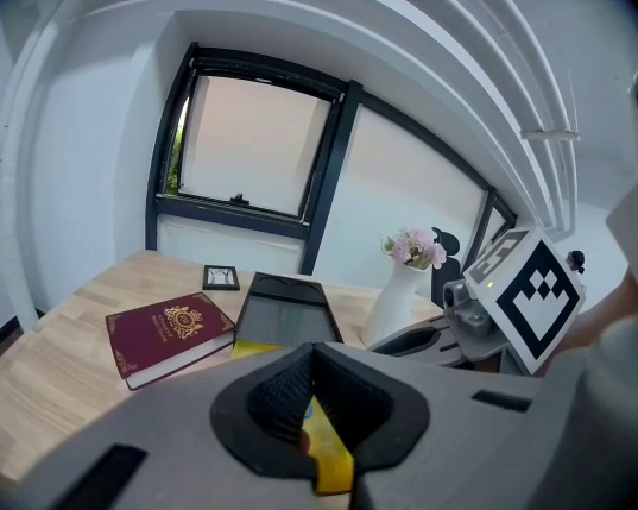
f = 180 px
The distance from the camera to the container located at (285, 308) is 40.5 cm.
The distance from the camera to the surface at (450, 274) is 102.0 cm.
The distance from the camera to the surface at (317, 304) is 45.0 cm.
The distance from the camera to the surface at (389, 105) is 89.7 cm.
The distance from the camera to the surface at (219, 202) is 94.8 cm.
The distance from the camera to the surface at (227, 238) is 94.1 cm.
